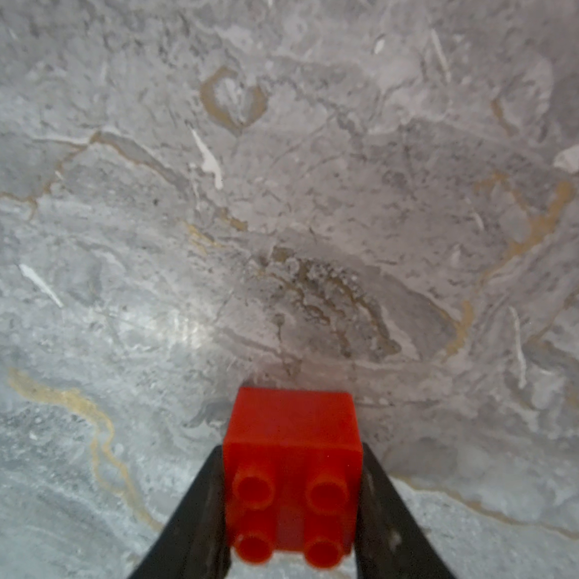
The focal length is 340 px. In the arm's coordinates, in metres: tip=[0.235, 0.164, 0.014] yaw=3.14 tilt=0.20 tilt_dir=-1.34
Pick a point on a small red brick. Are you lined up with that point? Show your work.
Small red brick: at (292, 472)
Going straight down, the gripper lands at: (295, 465)
Gap right in the image ≈ 0.001 m
Gap up in the image ≈ 0.011 m (measured parallel to the ground, though from here the point appears below the landing spot)
Image right, in the arm's axes = (cos(yaw), sin(yaw)) = (cos(3.14), sin(3.14)) = (-1.000, 0.002)
Image up, in the arm's axes = (-sin(yaw), cos(yaw)) = (-0.002, -1.000)
Move = gap right · image right + gap up · image up = 0.001 · (-1.000, 0.002) + 0.011 · (-0.002, -1.000) = (-0.001, -0.011) m
Target = tip + move = (0.235, 0.164) + (-0.001, -0.011) = (0.234, 0.153) m
Distance to move = √((-0.001)² + (-0.011)²) = 0.011 m
Lined up (within 0.02 m)? 0.011 < 0.02, so yes
